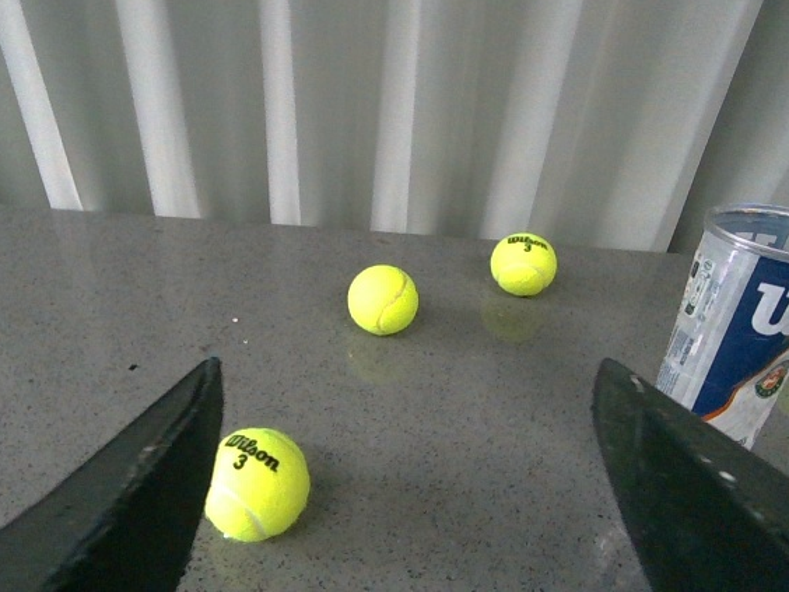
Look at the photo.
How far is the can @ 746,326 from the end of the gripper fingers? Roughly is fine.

Roughly 30 cm.

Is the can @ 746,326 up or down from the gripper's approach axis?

Down.

